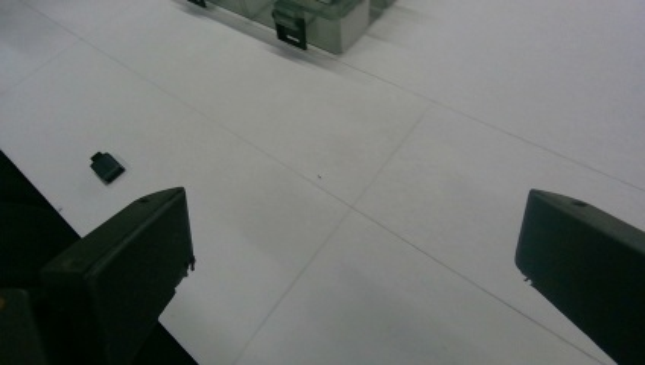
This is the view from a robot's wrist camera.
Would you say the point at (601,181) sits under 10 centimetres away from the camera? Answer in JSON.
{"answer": false}
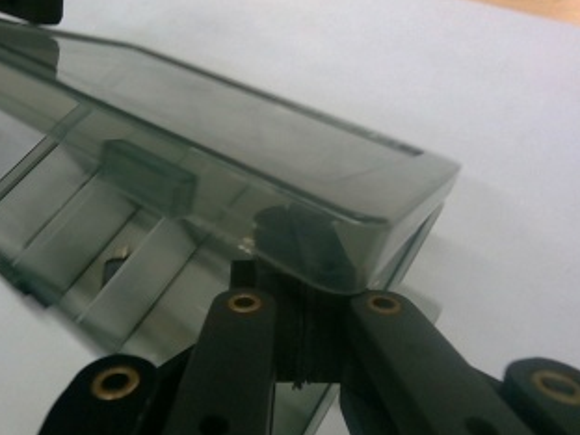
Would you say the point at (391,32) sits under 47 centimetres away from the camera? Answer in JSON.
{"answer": true}
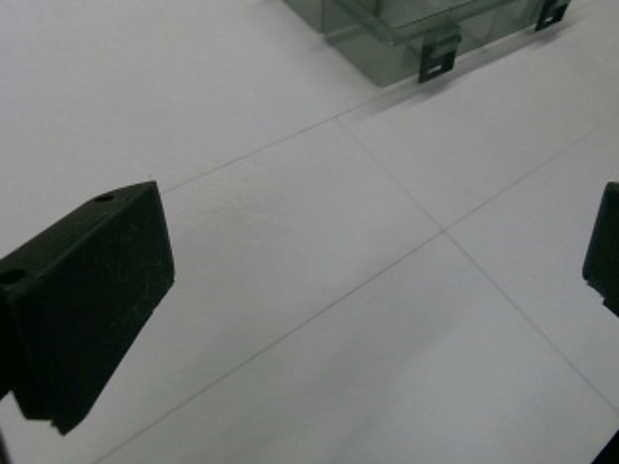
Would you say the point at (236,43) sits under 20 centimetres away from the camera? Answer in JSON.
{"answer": false}
